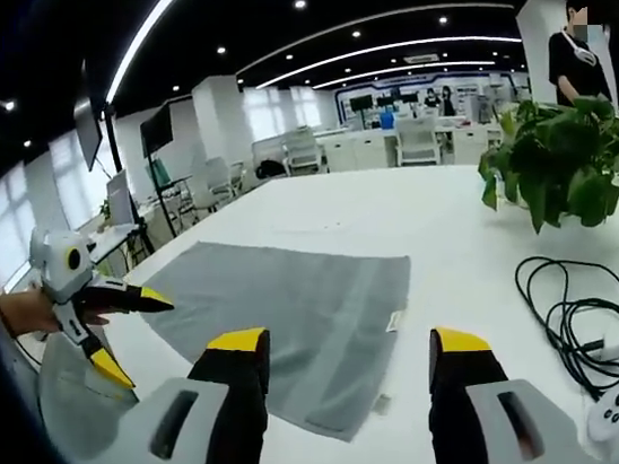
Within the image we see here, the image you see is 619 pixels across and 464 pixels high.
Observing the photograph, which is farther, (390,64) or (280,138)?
(390,64)

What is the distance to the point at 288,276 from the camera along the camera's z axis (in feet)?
1.580

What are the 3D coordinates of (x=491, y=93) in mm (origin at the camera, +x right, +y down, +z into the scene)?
(4435, -3530, 3932)

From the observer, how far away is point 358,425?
190mm

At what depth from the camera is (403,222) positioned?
556 mm

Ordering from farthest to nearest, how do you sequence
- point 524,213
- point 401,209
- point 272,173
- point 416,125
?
point 272,173 > point 416,125 > point 401,209 > point 524,213

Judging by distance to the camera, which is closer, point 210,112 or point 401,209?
point 401,209

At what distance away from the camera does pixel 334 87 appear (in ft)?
18.818

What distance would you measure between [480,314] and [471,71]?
6.984 m

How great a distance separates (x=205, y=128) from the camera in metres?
4.201

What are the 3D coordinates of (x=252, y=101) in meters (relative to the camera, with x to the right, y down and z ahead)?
(-1.495, -3.169, 5.152)

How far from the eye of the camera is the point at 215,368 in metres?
0.070

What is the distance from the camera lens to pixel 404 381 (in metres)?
0.223

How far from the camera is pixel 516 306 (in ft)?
0.778

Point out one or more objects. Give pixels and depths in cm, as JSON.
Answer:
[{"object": "white round table", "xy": [443, 221], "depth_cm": 50.6}, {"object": "flat grey rectangular towel", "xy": [290, 317], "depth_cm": 37.2}]

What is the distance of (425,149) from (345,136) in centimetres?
109.4

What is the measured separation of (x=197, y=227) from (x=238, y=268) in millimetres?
542

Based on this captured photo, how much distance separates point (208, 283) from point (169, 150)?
192.82 inches
